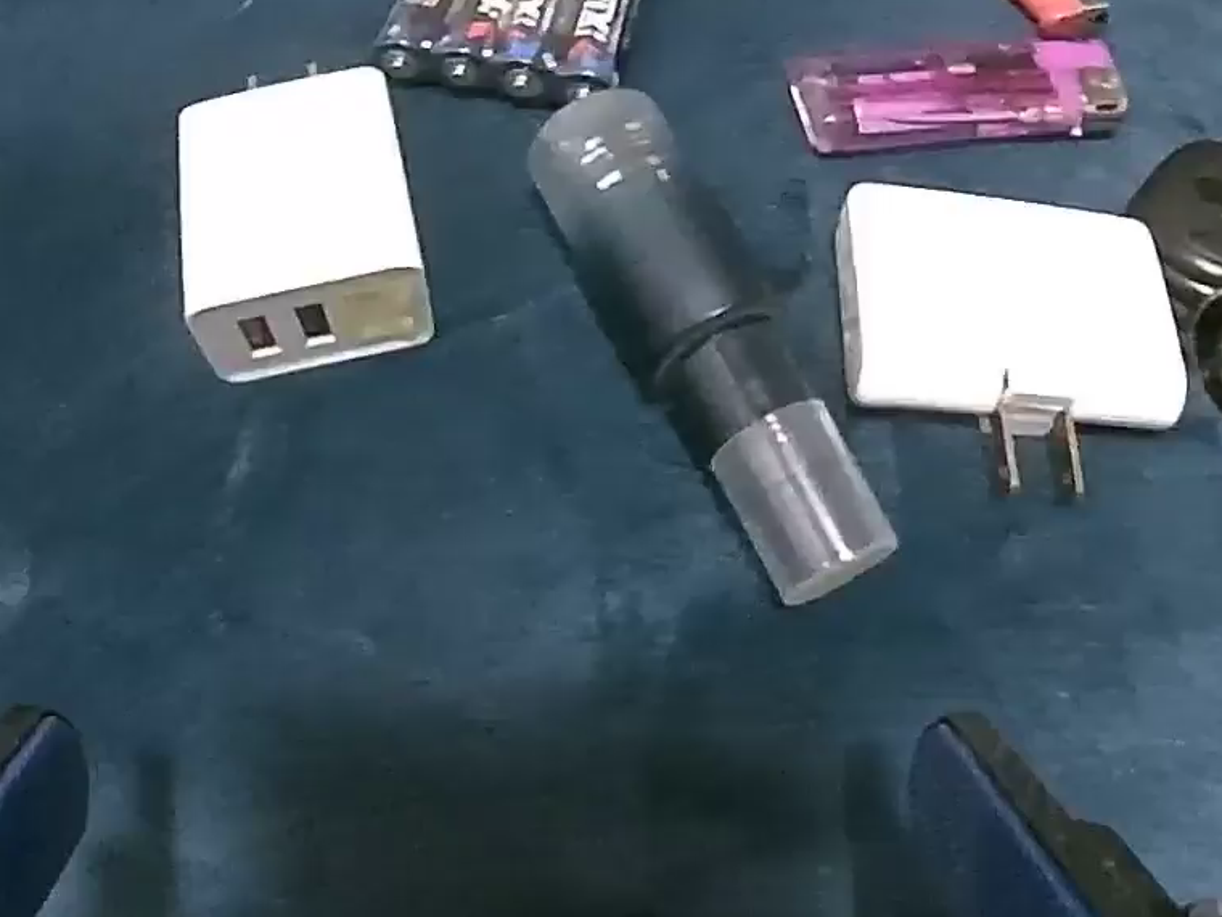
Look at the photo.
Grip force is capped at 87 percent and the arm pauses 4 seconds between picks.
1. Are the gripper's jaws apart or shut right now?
The gripper is open, with its jaws wide apart.
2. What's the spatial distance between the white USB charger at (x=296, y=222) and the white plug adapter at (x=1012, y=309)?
12.3 cm
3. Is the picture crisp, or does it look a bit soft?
A bit soft and grainy
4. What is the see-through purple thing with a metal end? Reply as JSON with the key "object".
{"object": "lighter"}
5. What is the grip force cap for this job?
87 percent
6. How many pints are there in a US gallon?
8 pints
